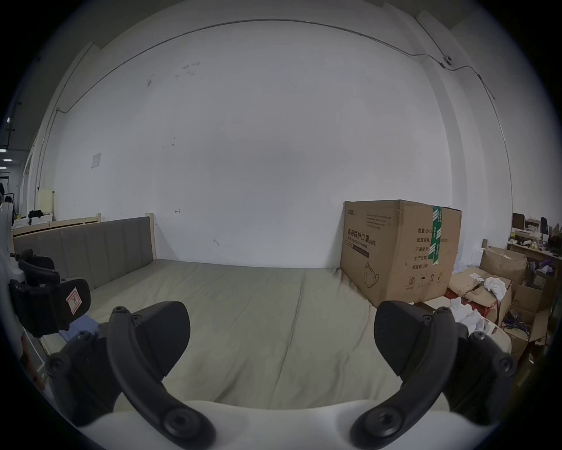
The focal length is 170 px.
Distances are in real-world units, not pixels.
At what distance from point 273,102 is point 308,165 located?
58.5 cm

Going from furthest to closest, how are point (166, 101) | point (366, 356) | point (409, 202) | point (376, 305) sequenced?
point (166, 101) > point (376, 305) > point (409, 202) > point (366, 356)

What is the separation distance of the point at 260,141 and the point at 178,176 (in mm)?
684

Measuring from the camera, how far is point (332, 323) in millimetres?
553

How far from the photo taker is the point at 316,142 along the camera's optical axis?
3.622 ft

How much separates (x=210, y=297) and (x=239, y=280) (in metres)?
0.238

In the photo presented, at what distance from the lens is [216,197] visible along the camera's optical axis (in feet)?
3.708

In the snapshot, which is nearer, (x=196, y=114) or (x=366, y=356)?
(x=366, y=356)

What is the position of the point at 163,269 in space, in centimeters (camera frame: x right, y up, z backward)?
(-81.4, -30.7, -94.0)

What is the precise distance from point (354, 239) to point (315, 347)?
0.718 m

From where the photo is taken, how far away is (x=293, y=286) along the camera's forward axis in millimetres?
871

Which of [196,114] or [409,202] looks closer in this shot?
[409,202]

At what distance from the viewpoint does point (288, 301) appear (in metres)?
0.727

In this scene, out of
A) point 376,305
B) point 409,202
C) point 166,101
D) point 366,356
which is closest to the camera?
point 366,356

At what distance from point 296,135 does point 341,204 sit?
0.603m

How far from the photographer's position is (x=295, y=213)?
1.159 meters

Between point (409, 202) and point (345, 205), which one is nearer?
point (409, 202)

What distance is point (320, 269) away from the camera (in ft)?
3.735

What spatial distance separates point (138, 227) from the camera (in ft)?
3.029

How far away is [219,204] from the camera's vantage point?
113.6cm

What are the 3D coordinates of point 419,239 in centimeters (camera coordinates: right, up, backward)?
(60.9, -6.2, -56.1)

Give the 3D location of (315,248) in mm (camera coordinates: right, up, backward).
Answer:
(257, -170, -1187)

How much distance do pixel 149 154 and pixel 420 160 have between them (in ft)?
7.992
